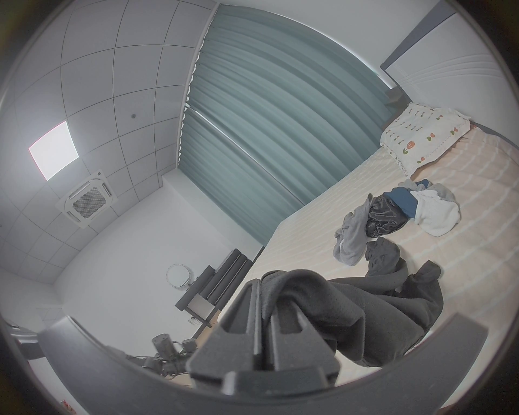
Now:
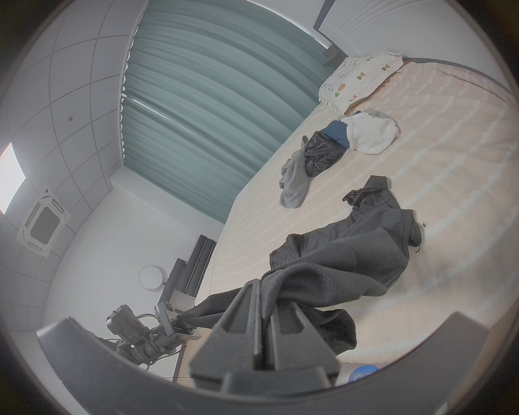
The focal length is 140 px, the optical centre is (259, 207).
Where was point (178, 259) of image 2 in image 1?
[209, 266]
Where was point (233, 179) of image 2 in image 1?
[280, 205]
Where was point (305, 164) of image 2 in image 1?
[367, 224]
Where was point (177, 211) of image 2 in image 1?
[218, 221]
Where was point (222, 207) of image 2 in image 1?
[263, 229]
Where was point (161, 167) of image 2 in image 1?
[212, 178]
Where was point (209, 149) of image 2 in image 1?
[262, 171]
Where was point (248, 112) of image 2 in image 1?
[306, 144]
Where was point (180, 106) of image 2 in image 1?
[241, 127]
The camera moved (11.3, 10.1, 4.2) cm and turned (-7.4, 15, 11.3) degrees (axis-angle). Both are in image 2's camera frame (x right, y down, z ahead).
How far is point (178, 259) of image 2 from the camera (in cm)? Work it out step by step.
Match in image 1: (209, 266)
Lens distortion: too large to triangulate
Estimated depth ~ 227.5 cm
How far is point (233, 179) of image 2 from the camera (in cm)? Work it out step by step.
Match in image 1: (280, 205)
Lens distortion: small
Corrected for the turn = (280, 205) rotated by (7.4, -15, -11.3) degrees = (241, 186)
Disparity in x = 241 - 233 = 8 px, too small to triangulate
Estimated depth ~ 215.6 cm
